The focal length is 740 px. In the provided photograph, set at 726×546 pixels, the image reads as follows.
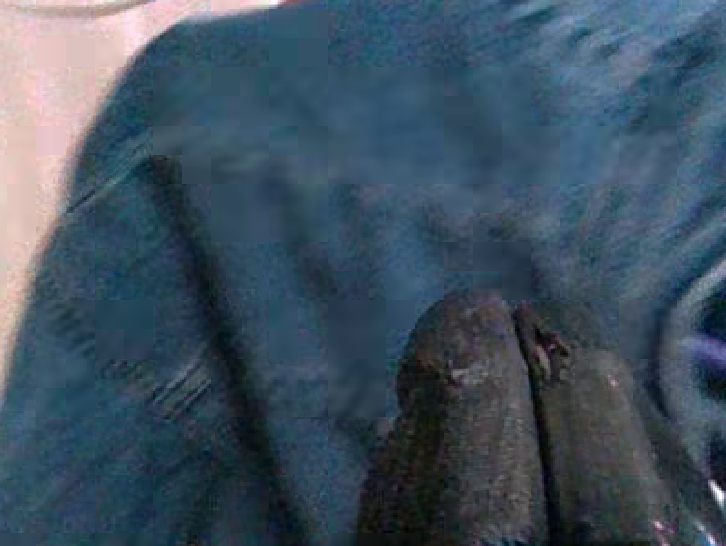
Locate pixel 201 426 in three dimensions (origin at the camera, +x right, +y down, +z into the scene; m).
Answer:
(-0.051, 0.049, 0.241)

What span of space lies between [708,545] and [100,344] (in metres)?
0.21

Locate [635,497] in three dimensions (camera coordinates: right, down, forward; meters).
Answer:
(0.022, 0.018, 0.058)

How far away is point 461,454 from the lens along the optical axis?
6.2cm

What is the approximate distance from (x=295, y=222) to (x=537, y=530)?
0.13 meters

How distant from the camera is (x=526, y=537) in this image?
57 millimetres

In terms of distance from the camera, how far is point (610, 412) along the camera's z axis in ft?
0.22

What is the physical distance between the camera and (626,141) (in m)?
0.14

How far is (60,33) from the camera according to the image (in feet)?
1.49

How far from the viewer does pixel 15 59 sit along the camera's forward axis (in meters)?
0.47

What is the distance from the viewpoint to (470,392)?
6.8 cm

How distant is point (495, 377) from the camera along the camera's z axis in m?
0.07

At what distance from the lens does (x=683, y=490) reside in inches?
2.38

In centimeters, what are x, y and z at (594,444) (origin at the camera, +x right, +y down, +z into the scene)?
(2.0, 1.5, 6.4)
